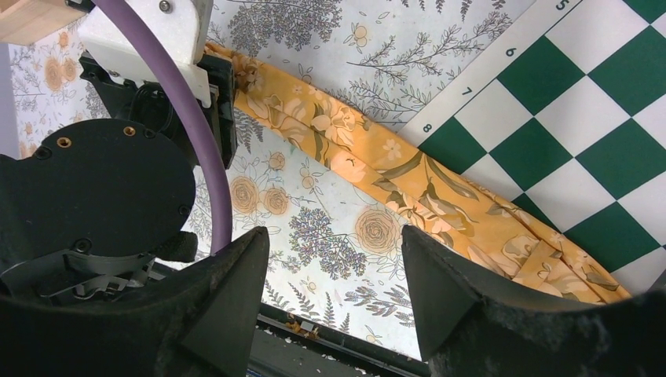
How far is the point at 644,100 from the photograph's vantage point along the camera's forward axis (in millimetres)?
202

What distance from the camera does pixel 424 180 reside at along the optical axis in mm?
259

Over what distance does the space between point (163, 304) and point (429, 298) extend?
7.5 centimetres

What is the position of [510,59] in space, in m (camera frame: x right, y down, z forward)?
(0.119, -0.091, 0.229)

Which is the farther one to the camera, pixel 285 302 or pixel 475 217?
pixel 285 302

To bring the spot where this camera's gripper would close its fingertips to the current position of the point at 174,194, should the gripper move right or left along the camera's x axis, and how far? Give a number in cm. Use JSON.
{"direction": "left", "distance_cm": 6.6}

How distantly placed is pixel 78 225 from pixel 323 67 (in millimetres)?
223

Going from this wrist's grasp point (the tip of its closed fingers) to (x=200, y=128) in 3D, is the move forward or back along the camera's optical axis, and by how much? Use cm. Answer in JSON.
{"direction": "back", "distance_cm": 3.5}

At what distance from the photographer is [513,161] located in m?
0.24

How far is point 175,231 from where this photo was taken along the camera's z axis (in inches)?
5.38

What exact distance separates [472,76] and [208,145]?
0.20m

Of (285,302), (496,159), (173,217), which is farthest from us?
(285,302)

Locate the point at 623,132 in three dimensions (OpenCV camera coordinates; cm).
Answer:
(17.8, -3.7, 20.9)

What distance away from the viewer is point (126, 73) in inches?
7.46

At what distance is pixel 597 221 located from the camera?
0.22 metres

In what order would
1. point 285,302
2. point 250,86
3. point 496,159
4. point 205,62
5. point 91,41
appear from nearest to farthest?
point 91,41, point 205,62, point 496,159, point 250,86, point 285,302

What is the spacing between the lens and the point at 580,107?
0.709 feet

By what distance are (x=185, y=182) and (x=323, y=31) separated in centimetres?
20.2

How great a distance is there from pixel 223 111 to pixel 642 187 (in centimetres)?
28.0

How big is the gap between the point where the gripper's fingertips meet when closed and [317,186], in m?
0.17

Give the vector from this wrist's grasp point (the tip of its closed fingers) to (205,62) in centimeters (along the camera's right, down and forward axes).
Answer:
(-8.1, -9.9, 6.1)

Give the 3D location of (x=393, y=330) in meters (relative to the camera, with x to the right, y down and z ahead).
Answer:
(0.050, 0.122, 0.300)

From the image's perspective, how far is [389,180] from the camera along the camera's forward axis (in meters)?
0.27

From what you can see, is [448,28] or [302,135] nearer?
[448,28]

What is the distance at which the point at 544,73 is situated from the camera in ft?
0.73

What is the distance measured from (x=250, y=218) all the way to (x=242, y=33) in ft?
0.60

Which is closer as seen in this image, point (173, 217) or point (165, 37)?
point (173, 217)
